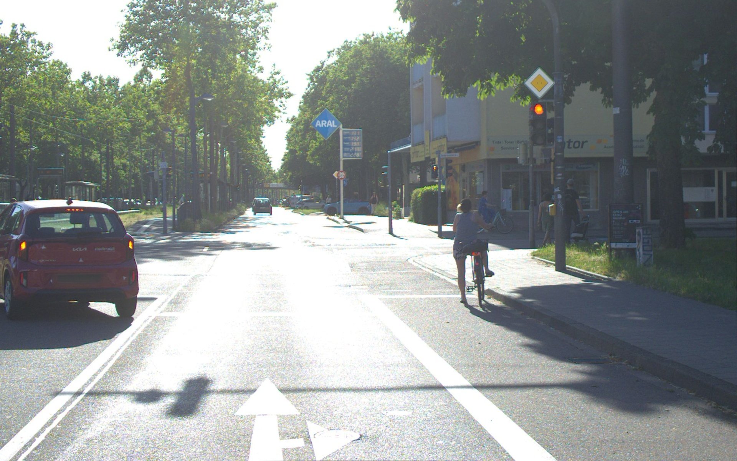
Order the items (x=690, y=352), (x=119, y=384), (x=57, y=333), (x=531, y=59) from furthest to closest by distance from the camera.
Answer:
(x=531, y=59) > (x=57, y=333) > (x=690, y=352) > (x=119, y=384)

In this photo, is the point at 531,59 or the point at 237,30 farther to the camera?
the point at 237,30

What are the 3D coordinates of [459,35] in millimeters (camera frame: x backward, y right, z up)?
(-29879, 2124, 4290)

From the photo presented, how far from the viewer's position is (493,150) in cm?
5583

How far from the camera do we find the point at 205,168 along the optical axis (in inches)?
2535

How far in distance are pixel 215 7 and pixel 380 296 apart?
44.9m

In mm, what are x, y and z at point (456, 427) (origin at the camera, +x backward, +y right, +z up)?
(-8902, 616, -1355)

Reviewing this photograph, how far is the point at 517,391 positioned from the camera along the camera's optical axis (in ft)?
35.4

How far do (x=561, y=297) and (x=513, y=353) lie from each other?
5.48m

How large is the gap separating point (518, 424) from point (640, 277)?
12.4 metres

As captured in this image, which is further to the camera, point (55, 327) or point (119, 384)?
point (55, 327)

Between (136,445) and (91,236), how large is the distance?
323 inches

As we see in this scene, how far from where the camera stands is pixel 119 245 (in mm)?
16363

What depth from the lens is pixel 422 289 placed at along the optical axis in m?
21.7

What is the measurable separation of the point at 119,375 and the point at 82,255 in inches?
197

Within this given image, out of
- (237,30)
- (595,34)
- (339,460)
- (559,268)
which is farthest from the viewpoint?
(237,30)

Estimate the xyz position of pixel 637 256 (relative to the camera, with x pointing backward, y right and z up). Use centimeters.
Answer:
(-2306, 476, -54)

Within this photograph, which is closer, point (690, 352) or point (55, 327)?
point (690, 352)

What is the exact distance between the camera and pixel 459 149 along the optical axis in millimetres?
53118

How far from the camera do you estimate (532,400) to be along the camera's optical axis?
10.2 m

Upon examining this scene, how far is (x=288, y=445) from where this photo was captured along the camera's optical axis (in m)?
8.39

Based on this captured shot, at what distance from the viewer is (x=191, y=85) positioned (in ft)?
247

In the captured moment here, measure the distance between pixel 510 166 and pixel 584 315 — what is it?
4016 cm
